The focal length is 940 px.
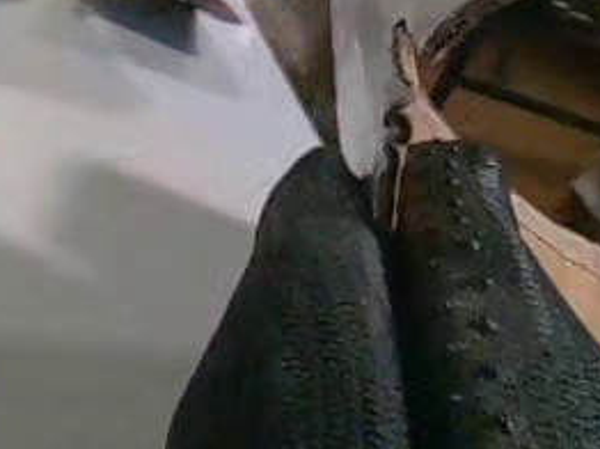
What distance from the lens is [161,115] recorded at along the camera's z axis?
28.1 cm

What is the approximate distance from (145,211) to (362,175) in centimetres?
15.4

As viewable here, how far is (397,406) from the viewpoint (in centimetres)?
6.2

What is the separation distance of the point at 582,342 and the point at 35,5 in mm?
269

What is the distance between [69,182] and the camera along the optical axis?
22.8cm

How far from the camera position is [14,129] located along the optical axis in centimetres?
23.5

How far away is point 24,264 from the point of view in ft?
0.64

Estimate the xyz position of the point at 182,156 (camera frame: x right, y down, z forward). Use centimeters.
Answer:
(-3.4, -1.9, 26.6)

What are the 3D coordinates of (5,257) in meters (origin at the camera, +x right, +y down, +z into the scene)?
(-0.061, 0.007, 0.194)

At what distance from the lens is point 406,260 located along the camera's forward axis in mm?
74

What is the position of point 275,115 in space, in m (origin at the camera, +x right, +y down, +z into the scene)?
(-0.008, -0.038, 0.322)

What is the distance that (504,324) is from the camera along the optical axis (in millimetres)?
66

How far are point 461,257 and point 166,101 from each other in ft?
0.75

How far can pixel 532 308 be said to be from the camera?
0.07 m

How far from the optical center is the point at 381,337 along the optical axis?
6.4 cm
